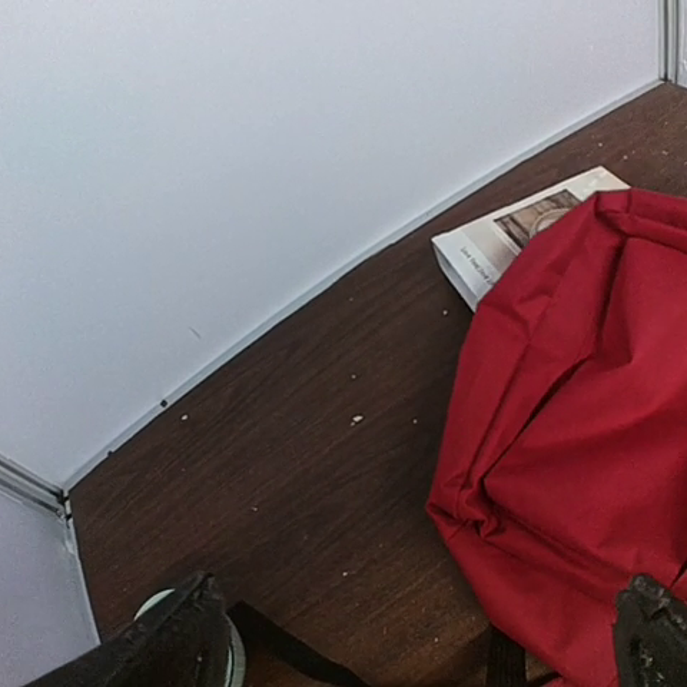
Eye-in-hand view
### Which side should I shove the bag @ (653, 415) from, right or left, so it slides out of the frame across the more distant side edge?
right

### A crop window starts centred on the image; to bring it closer to the bag @ (653, 415), should it slide left or right?
right

